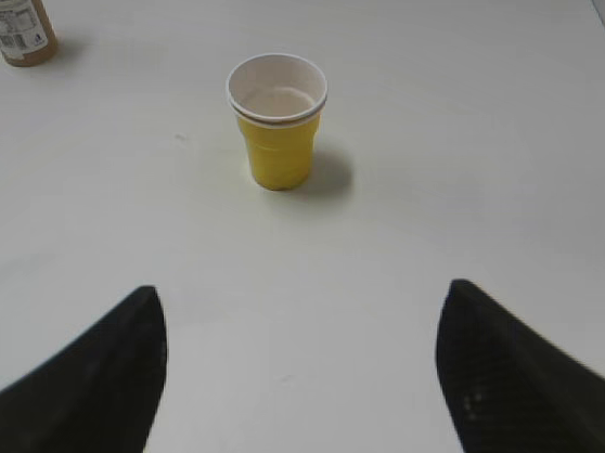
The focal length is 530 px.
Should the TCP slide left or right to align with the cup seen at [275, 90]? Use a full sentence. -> To bring the tool in line with the cup seen at [275, 90], nudge it left.
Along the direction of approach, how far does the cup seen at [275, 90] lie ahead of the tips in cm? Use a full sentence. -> Depth-wise, along the approach, the cup seen at [275, 90] lies in front of the fingers by 30.4 cm.
